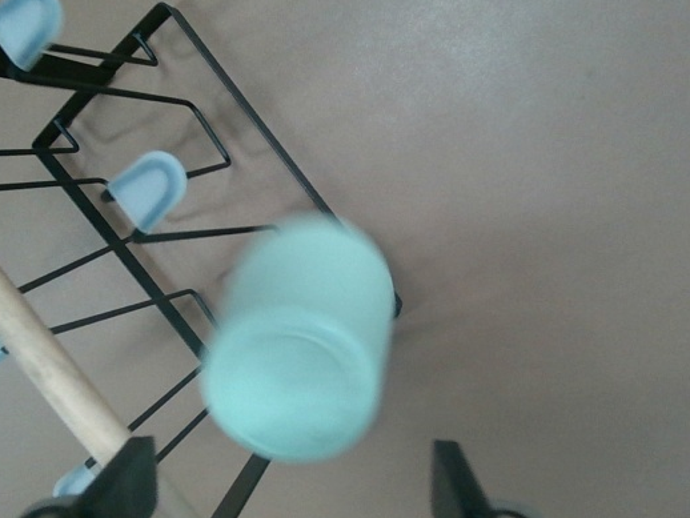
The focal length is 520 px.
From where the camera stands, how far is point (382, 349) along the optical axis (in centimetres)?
20.4

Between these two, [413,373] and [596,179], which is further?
[413,373]

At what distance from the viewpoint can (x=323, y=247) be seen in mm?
227

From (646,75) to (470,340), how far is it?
16.9 cm

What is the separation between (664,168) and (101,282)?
0.35 metres

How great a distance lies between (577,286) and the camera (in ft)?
0.96

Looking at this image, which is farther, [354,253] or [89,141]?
[89,141]

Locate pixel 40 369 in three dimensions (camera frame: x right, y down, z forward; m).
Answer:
(-0.093, 0.034, 0.154)

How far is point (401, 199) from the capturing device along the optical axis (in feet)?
0.99

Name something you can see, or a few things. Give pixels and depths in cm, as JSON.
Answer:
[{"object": "mint-green cup", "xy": [299, 338], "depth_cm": 18.1}]

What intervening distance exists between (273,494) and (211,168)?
232 millimetres

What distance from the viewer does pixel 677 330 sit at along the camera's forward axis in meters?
0.29

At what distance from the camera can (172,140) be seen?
1.063 ft

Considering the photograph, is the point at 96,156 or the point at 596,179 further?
the point at 96,156

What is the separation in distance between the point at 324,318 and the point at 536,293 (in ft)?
0.54

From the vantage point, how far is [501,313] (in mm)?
305

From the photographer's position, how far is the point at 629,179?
0.28m

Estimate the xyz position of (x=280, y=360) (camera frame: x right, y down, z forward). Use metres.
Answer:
(-0.023, 0.036, 0.183)
